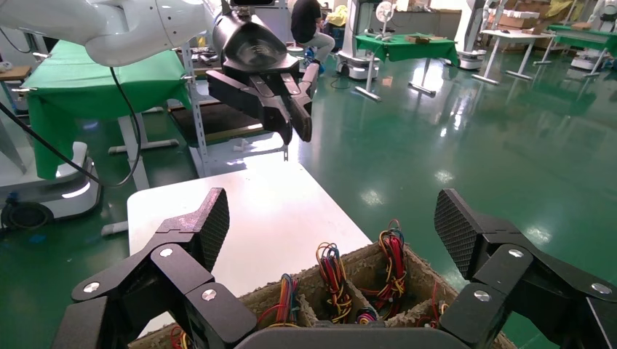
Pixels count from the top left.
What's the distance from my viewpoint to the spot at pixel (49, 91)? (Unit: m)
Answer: 1.03 meters
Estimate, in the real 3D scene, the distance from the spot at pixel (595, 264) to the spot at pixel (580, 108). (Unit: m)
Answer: 2.73 meters
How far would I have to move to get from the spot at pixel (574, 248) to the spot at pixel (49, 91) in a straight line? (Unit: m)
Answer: 2.55 meters
